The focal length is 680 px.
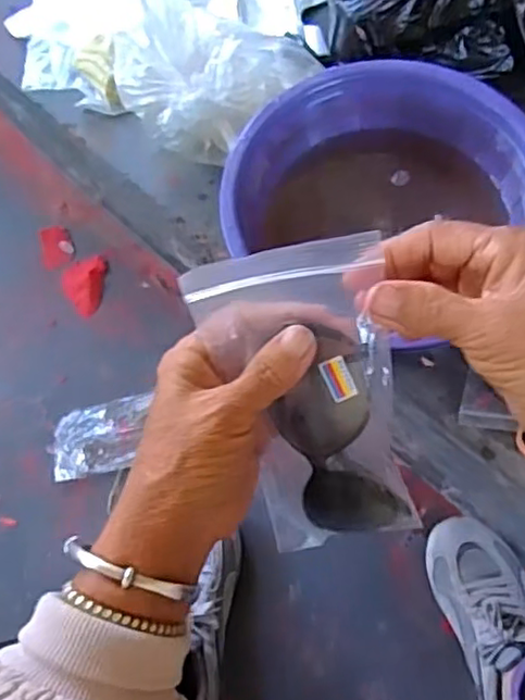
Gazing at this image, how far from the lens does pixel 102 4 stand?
88.6 centimetres

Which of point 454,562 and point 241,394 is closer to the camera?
point 241,394

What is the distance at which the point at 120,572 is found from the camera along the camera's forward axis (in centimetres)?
28.7

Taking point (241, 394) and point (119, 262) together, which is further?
point (119, 262)

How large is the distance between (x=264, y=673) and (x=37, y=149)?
2.472 feet

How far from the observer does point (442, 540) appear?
70.8 centimetres

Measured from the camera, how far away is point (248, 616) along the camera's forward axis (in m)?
0.737

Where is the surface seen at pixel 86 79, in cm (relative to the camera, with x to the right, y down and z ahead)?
(-20.6, -31.7, 83.6)

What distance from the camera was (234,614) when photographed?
28.92 inches

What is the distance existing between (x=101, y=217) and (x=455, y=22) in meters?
0.527

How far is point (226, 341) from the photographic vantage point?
314 mm

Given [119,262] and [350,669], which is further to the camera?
[119,262]

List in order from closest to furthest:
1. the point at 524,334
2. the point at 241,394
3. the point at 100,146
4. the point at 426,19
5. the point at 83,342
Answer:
the point at 524,334 → the point at 241,394 → the point at 426,19 → the point at 100,146 → the point at 83,342

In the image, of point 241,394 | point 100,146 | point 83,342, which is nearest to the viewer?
point 241,394

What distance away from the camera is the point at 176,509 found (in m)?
0.288

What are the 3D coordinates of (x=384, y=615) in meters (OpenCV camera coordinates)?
(0.134, 0.293, 0.731)

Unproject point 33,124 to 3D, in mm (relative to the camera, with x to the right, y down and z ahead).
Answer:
(-302, -297, 943)

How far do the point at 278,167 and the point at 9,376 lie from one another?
446mm

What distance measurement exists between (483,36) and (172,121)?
331 millimetres

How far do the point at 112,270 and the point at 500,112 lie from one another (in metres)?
0.542

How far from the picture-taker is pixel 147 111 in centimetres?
71.7

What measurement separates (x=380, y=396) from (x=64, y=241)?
0.756 m

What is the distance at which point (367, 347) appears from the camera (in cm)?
30.4
